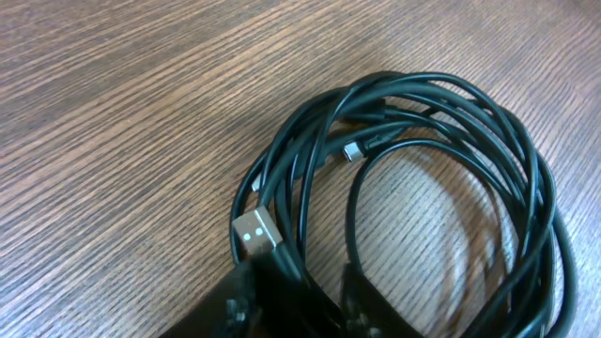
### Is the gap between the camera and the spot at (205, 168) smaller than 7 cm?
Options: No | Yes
No

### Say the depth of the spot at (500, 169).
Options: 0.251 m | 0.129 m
0.129 m

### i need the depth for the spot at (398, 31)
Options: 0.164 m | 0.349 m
0.164 m

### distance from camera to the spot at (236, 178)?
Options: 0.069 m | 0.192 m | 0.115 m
0.115 m

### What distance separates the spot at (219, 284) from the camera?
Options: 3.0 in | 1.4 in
3.0 in

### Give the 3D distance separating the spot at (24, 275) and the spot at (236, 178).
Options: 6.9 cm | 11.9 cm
6.9 cm

